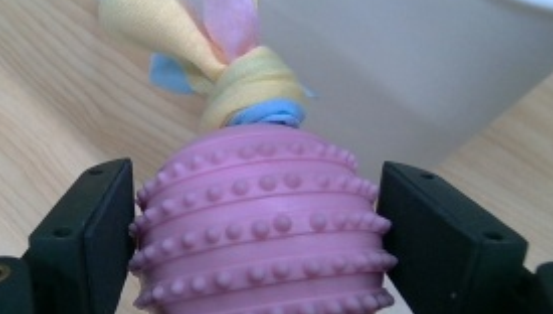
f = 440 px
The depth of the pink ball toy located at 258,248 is 70 mm.
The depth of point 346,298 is 72 mm.
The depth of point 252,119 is 91 mm.
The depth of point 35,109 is 246 mm.
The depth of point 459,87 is 152 mm.
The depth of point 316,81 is 189 mm.
